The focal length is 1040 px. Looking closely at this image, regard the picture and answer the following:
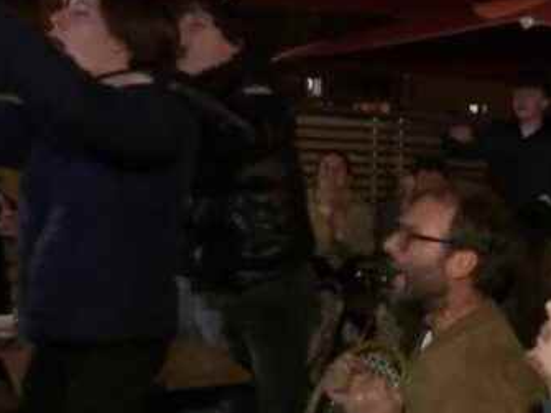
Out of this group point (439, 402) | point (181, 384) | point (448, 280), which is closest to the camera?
point (439, 402)

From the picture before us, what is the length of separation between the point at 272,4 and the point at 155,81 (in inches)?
88.2

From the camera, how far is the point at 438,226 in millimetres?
3248

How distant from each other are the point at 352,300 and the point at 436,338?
3.69 metres

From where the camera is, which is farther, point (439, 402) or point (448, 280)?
point (448, 280)

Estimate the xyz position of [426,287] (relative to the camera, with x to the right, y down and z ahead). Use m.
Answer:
(0.47, 0.25, 3.21)

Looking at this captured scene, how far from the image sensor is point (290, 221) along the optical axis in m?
4.24

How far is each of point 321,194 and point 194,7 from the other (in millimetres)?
3449

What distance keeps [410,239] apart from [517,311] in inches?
31.5

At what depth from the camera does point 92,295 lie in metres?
2.70

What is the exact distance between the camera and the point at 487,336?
285 centimetres

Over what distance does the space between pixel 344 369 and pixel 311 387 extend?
1.86m

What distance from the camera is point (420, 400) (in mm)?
2703

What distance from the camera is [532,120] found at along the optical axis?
6.59 meters

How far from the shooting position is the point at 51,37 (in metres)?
2.94

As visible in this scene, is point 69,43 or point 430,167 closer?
point 69,43

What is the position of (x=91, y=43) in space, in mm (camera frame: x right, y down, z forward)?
(-487, -434, 2842)

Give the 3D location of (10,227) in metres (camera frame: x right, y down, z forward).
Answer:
(-1.44, 0.12, 5.88)

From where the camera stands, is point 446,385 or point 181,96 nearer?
point 446,385

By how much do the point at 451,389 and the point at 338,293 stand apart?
3684 mm

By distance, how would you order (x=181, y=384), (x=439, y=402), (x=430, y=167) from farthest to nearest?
(x=430, y=167) > (x=181, y=384) > (x=439, y=402)

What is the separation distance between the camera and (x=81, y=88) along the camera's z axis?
2464mm

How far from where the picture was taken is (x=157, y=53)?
9.50 ft
